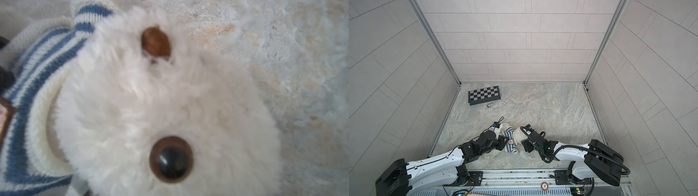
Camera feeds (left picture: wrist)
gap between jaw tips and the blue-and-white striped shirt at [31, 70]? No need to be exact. About 10 centimeters.
